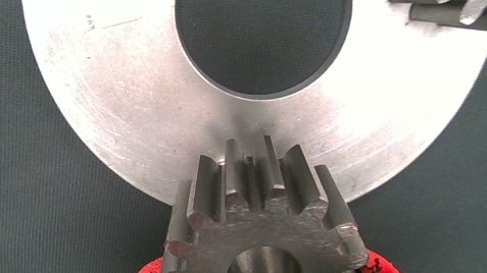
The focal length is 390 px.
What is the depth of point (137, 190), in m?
0.138
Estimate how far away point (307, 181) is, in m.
0.079
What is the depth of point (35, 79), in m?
0.123
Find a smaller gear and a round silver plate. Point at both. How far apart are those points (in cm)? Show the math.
Smaller gear: pixel (262, 201), depth ≈ 7.4 cm
Round silver plate: pixel (122, 76), depth ≈ 11.6 cm
Gap across the image ≈ 5.0 cm
Depth gap = 11.6 - 7.4 = 4.2 cm
Total distance = √(gap across the image² + depth gap²) = √(5.0² + 4.2²) = 6.5 cm
